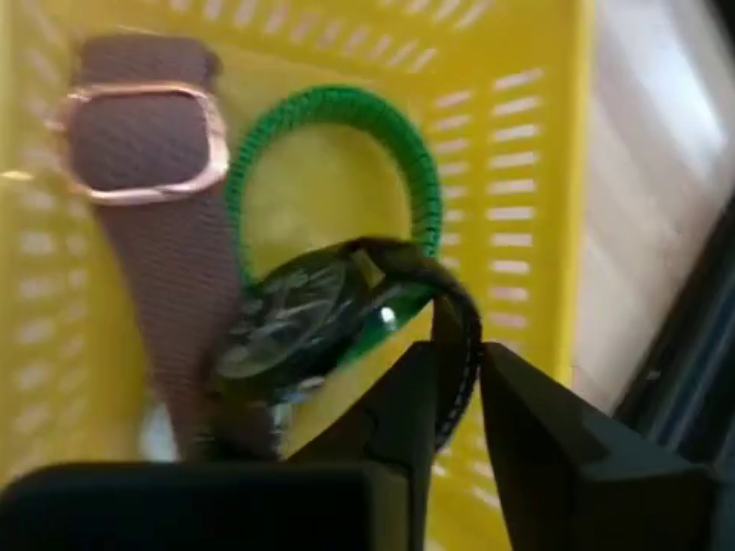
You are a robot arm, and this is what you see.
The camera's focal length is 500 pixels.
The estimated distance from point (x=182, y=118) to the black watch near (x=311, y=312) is 41 millimeters.
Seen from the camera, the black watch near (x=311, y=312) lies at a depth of 95 millimeters.
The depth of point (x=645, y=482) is 42 millimeters.
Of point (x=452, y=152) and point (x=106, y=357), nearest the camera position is point (x=106, y=357).
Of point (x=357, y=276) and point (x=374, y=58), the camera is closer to point (x=357, y=276).
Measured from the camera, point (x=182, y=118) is 89 millimeters away.
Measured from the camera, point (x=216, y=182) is 93 millimeters away.
